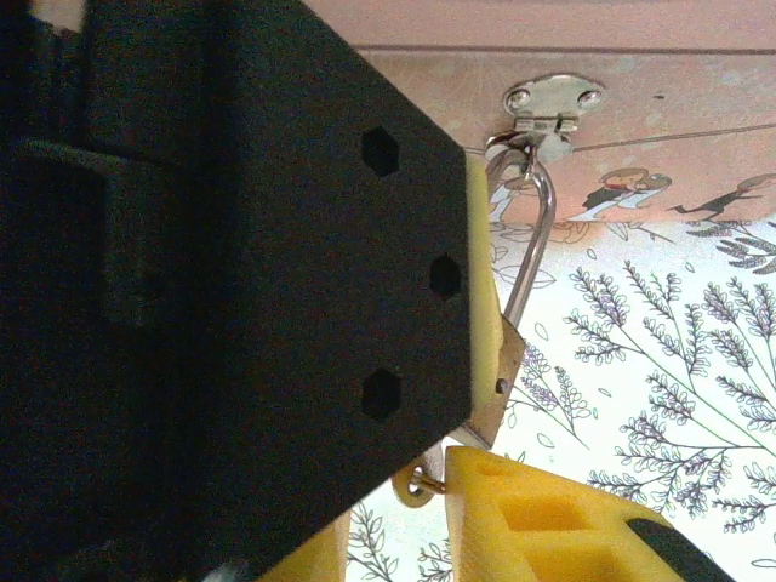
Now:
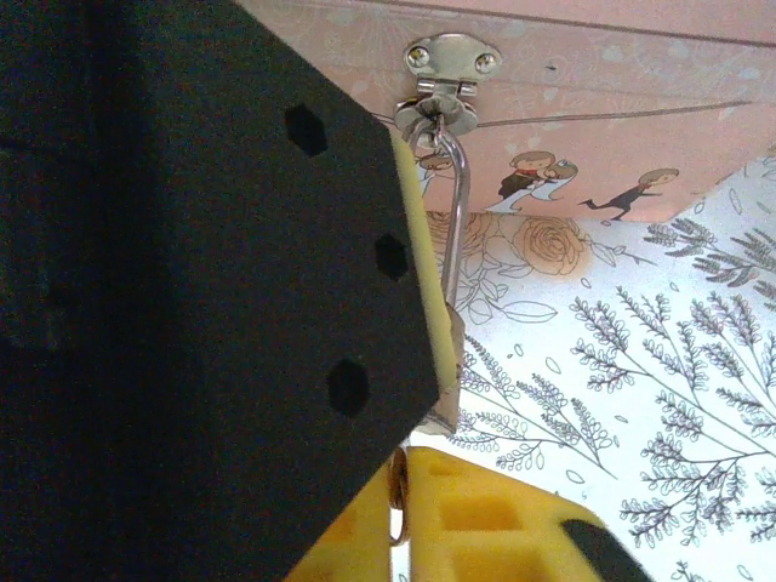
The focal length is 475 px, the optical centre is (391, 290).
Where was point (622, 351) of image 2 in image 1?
[619, 326]
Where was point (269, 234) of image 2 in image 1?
moved
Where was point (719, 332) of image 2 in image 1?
[733, 320]
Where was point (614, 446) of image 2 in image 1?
[592, 418]
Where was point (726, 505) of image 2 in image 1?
[704, 491]
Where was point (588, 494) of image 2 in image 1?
[556, 459]
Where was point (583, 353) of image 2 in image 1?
[576, 323]
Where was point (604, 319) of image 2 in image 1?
[605, 292]
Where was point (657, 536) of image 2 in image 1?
hidden
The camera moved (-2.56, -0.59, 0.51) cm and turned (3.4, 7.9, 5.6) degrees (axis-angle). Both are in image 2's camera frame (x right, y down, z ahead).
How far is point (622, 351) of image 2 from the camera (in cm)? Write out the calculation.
In image 1: (619, 326)
Lens distortion: small
Without the rotation = (619, 326) rotated by (-3.4, -7.9, -5.6) degrees = (547, 333)
Parallax in x = 547 − 622 = -75 px
Pixels from centre = 547 − 391 = 156 px
Depth = (focal length × move right − pixels from centre × move ahead) / parallax = (475 × (-2.56) − 156 × 0.51) / (-75) = (-1216 − 79.56) / (-75) = -1295.56 / (-75) = 17.3 cm
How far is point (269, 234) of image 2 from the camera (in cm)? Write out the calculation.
In image 1: it moved, so can't triangulate
Depth ≈ 4.3 cm
